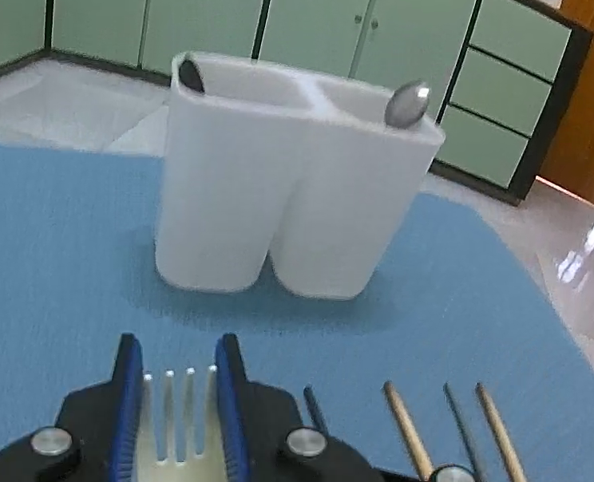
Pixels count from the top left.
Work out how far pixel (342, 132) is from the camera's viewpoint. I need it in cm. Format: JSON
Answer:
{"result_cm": 24.3}
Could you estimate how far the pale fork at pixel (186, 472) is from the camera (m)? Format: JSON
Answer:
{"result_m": 0.109}
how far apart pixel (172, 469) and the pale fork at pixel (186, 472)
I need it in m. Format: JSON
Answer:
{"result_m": 0.003}
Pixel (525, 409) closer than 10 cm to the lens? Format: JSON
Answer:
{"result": false}
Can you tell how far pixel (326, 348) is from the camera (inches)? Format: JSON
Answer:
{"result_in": 11.2}
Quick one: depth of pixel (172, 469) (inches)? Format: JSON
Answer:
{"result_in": 4.2}
